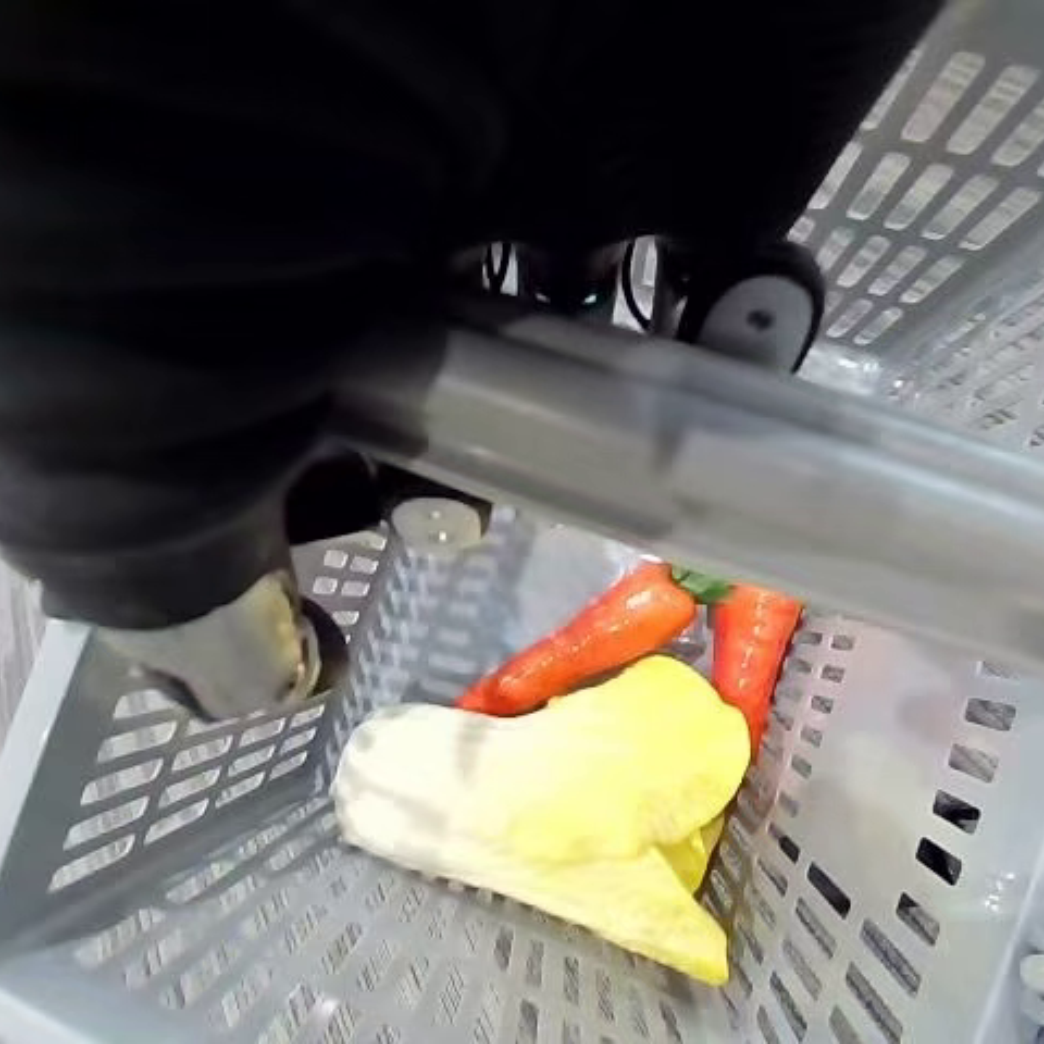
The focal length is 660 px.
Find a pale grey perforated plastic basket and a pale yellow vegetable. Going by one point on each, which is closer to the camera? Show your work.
Pale grey perforated plastic basket: pixel (162, 886), depth ≈ 23.8 cm
Pale yellow vegetable: pixel (634, 792), depth ≈ 28.3 cm
Depths: 23.8 < 28.3
Closer: pale grey perforated plastic basket
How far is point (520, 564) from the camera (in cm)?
36.0
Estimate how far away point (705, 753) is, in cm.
28.7
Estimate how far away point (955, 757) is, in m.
0.179
